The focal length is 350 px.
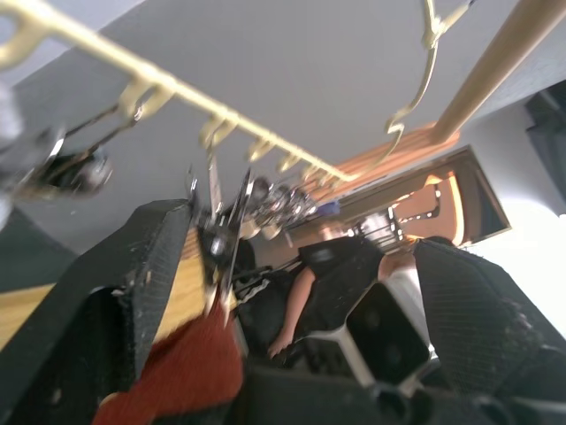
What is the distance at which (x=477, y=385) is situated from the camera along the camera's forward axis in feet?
0.256

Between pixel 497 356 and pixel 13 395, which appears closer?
pixel 13 395

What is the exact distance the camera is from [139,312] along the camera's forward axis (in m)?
0.067

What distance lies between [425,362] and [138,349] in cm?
11.8

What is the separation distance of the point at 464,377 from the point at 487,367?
11 mm

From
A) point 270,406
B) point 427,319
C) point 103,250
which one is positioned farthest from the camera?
point 427,319

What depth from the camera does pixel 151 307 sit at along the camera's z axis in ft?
0.243

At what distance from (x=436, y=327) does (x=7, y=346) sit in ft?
0.330

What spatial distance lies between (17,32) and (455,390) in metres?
0.169

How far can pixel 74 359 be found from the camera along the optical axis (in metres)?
0.062

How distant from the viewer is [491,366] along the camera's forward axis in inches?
2.92

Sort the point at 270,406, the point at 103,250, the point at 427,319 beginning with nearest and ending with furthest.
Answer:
the point at 270,406 → the point at 103,250 → the point at 427,319

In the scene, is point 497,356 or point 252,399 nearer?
point 252,399

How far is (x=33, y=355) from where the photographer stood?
0.056 meters

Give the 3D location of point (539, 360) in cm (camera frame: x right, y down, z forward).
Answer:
(4.6, 2.6, 6.1)

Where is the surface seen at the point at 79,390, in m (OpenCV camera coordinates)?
(-0.038, 0.033, 0.064)

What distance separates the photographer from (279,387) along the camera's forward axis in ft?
0.162

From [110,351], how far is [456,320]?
0.270ft

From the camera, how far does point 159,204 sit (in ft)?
0.297

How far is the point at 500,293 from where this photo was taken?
0.234 feet

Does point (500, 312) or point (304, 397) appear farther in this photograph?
point (500, 312)

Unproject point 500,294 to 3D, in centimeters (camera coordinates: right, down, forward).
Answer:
(4.5, 1.7, 7.1)
